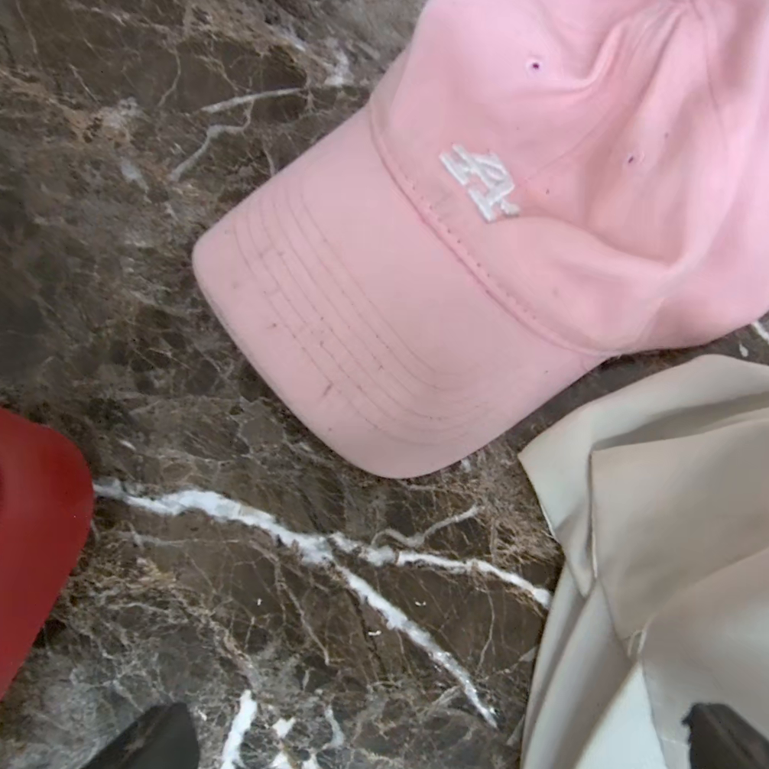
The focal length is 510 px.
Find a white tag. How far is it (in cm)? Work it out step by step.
Location: (471, 166)
Endpoints: (459, 145), (513, 216)
Apparent span = √((513 − 459)² + (216 − 145)²) = 89 px
Actual span ≈ 3.1 cm
Depth = focal length × actual span / apparent span = 510 × 3.1 / 89 = 17.8 cm
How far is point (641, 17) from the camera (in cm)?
19.5
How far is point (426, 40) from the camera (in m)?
0.187
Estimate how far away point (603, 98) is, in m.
0.199
